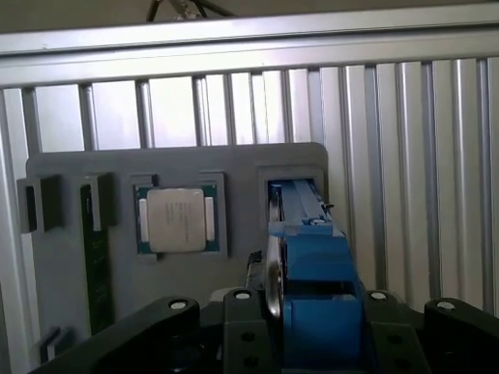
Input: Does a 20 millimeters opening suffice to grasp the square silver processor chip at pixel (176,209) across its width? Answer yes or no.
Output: no
